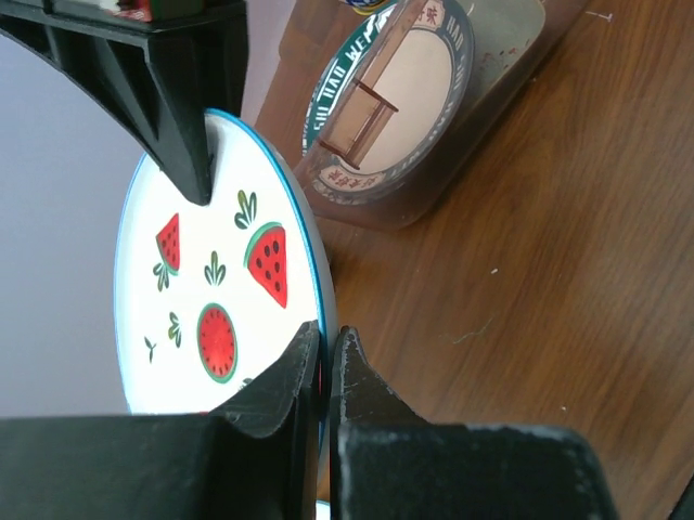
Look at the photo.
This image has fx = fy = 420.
Checking: how far is the surface at (x=449, y=87) from my camera right now, in cm? Tell me briefly.
The surface at (x=449, y=87) appears at a camera distance of 35.2 cm.
Checking: how far is the surface at (x=241, y=81) from my camera right now, in cm? Tell me briefly.
The surface at (x=241, y=81) appears at a camera distance of 20.2 cm.
Checking: how far is the surface at (x=454, y=352) from my camera right now, in cm? Tell me briefly.
The surface at (x=454, y=352) appears at a camera distance of 34.8 cm.
Checking: how far is the surface at (x=13, y=382) from my camera right now, in cm? Tell me briefly.
The surface at (x=13, y=382) appears at a camera distance of 68.0 cm.
Checking: how far is the surface at (x=158, y=254) from my camera right now, in cm? Tell me briefly.
The surface at (x=158, y=254) appears at a camera distance of 24.8 cm.
Checking: how far is the surface at (x=603, y=33) from my camera right now, in cm? Tell me briefly.
The surface at (x=603, y=33) appears at a camera distance of 31.7 cm.
At what distance from the camera does the surface at (x=236, y=314) appear, in cm? Tell me briefly.
In camera coordinates, the surface at (x=236, y=314) has a depth of 19.6 cm.
What's the spatial distance between the surface at (x=454, y=352) and the surface at (x=236, y=314), in cm? Tell me briefly.
Going straight from the surface at (x=454, y=352) to the surface at (x=236, y=314) covers 21.1 cm.
